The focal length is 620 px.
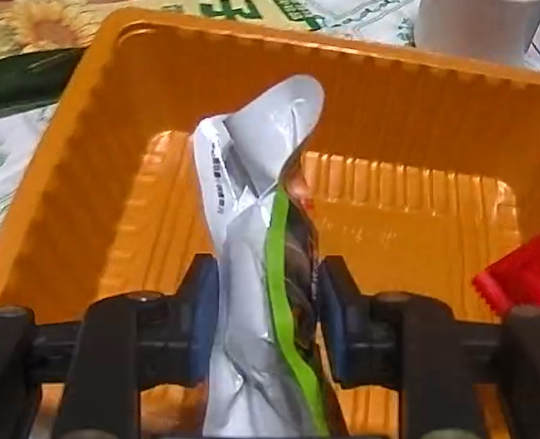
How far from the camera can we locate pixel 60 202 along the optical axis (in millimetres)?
258

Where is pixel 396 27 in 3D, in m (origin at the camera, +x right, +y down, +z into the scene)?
(0.091, -0.136, 0.422)

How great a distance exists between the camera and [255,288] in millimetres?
135

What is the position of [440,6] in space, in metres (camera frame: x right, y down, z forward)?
(0.106, -0.129, 0.355)

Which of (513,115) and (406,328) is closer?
(406,328)

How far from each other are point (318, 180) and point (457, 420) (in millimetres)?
275

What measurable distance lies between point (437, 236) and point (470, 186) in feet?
0.145

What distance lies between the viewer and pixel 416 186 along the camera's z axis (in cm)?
34.4

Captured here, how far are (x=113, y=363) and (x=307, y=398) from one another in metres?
0.056

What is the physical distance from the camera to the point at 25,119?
34.6 centimetres

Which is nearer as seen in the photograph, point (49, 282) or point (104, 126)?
point (49, 282)

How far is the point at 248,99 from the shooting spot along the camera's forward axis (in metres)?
0.333

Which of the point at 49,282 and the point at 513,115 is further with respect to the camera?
the point at 513,115

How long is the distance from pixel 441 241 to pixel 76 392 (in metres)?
0.275

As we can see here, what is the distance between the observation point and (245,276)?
0.448ft

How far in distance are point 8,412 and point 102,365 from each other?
16mm

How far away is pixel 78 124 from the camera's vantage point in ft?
0.888

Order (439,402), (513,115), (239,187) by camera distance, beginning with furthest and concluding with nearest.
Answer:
1. (513,115)
2. (239,187)
3. (439,402)

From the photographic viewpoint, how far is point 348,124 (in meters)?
0.337

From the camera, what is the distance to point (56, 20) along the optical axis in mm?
333

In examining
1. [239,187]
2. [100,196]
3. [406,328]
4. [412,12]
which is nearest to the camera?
[406,328]

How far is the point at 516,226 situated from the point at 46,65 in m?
0.284

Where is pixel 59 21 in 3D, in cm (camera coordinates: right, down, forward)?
(-12.4, -11.3, 33.3)
